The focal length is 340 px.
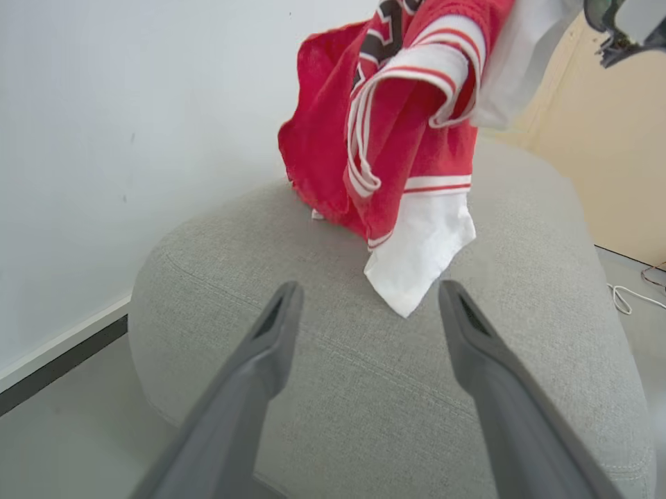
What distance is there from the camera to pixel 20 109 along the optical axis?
0.404 metres

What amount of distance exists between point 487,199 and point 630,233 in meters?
1.187

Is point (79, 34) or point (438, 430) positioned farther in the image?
point (79, 34)

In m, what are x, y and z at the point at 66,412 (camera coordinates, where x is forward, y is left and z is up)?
(0.521, 0.404, -0.248)

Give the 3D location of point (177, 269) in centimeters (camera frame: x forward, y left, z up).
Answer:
(35.5, 15.7, -2.0)

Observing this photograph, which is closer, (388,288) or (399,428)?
(399,428)

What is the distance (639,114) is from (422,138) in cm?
130.1

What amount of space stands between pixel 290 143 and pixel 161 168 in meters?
0.319

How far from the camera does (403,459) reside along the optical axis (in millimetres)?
268

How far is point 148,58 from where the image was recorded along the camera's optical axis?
0.514 metres

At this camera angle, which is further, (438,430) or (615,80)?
(615,80)

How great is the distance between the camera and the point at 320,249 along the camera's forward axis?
0.368m

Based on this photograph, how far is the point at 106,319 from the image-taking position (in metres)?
0.610

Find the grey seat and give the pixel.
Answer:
(542,292)

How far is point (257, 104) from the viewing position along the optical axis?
29.58 inches

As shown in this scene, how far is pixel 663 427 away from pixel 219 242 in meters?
1.027

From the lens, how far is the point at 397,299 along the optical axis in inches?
12.35

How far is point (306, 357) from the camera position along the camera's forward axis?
11.74 inches
